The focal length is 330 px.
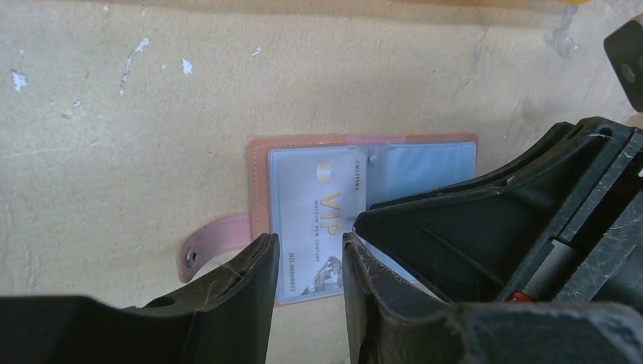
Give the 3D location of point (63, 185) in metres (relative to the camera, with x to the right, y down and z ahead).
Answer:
(-0.129, 0.000, 0.157)

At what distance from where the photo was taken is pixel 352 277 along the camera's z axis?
0.317 feet

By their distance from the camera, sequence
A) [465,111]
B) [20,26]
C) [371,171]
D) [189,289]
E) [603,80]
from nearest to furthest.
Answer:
[189,289]
[20,26]
[371,171]
[465,111]
[603,80]

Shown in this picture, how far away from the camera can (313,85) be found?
19.1 centimetres

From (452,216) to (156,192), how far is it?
0.501 feet

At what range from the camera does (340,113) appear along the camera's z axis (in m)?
0.199

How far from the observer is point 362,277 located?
0.295 feet

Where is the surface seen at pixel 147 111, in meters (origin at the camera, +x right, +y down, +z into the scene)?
(-0.091, -0.038, 0.164)

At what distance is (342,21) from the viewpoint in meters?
0.190

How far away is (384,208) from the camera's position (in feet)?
0.572

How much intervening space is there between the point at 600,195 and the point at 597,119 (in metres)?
0.029

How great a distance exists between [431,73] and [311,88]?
85mm

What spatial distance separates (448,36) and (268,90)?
12.7 centimetres

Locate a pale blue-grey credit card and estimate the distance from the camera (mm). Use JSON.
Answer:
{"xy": [314, 219], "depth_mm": 205}

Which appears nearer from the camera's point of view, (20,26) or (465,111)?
(20,26)

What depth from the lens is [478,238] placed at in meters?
0.154

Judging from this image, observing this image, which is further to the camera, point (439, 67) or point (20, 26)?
point (439, 67)

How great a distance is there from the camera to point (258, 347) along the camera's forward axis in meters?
0.102
